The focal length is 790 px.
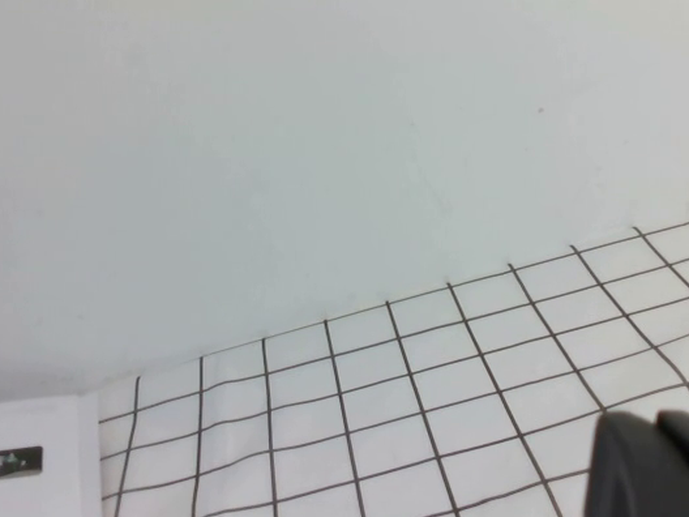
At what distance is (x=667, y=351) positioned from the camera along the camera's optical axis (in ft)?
1.55

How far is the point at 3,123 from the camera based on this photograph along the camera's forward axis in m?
0.47

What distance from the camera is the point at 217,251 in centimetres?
53.4

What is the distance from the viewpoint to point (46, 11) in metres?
0.44

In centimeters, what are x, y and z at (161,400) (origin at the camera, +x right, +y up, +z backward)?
(-12.5, -9.6, -53.8)

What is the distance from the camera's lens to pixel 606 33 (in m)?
0.50

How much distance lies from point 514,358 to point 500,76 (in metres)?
0.18

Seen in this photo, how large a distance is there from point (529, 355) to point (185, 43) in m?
0.28

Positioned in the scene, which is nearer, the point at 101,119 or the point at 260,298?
the point at 101,119

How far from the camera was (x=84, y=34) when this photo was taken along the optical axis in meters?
0.45

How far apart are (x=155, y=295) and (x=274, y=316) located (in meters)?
0.08

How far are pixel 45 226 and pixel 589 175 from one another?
36.6 cm

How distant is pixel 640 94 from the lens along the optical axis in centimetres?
52.7

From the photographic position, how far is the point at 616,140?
542mm

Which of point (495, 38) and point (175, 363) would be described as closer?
point (495, 38)

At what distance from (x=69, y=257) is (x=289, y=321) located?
0.16 meters

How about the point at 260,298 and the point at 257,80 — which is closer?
the point at 257,80

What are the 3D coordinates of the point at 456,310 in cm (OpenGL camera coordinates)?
(7.7, -3.6, -54.8)

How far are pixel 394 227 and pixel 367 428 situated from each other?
14.4 cm

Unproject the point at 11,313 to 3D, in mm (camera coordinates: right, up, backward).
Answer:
(-225, -37, -535)

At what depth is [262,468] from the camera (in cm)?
46.5
